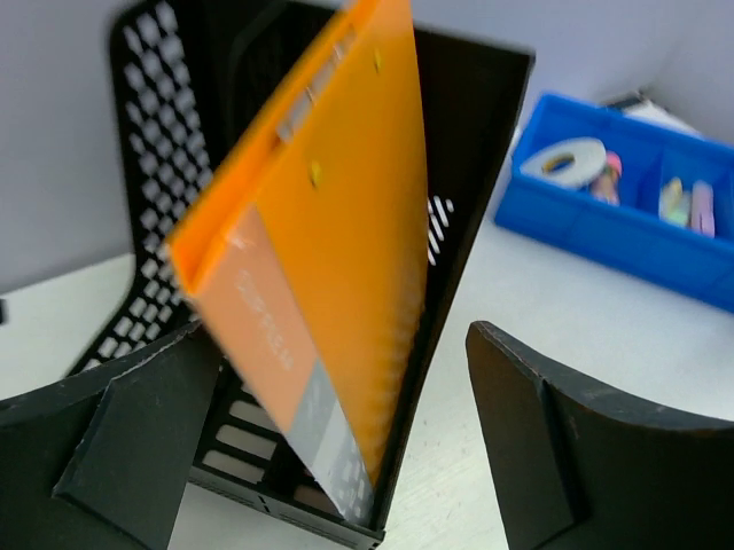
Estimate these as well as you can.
Query: If we only count the gripper's forward direction, how far is the folder from the fingertips?
Result: 2.7 cm
Query: For the folder, what's the left/right correction for the gripper?
Result: Left by 1.6 cm
